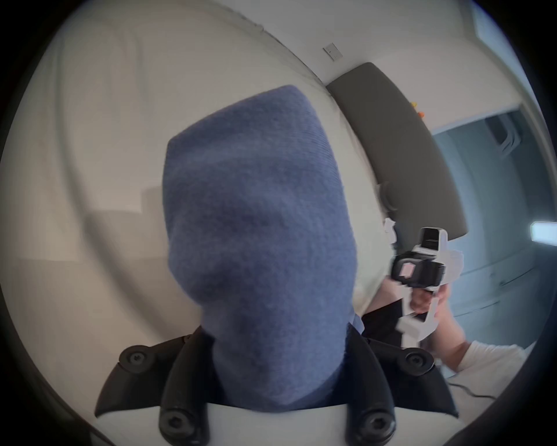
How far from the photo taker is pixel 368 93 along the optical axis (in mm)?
859

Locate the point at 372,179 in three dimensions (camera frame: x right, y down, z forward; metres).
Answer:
(0.510, -0.242, 0.782)

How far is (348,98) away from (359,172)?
3.009ft

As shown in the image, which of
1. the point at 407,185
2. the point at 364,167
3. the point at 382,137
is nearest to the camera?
the point at 364,167

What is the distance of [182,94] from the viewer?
124 millimetres

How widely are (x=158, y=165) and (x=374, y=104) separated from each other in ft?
4.39

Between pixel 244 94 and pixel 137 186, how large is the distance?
0.689 feet

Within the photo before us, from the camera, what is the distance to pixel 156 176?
100mm

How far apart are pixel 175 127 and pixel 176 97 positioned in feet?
0.16

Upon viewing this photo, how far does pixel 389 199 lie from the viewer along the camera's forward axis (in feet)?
2.80

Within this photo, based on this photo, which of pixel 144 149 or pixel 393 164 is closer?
pixel 144 149

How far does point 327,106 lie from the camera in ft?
1.97

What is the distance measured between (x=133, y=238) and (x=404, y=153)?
1.18 m

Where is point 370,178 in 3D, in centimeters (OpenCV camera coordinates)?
(45.5, -22.4, 71.8)

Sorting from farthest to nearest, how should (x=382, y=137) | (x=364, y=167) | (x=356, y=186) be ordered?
(x=382, y=137) → (x=364, y=167) → (x=356, y=186)

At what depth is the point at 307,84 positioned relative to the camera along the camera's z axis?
523mm

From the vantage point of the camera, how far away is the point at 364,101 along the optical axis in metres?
0.89

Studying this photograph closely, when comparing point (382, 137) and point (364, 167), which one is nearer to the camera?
point (364, 167)

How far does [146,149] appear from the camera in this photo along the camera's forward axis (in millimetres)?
95

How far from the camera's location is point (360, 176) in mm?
547

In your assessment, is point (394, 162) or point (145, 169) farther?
point (394, 162)

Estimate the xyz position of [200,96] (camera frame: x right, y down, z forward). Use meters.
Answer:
(-0.092, -0.148, 0.141)

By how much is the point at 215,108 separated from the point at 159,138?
0.09 meters
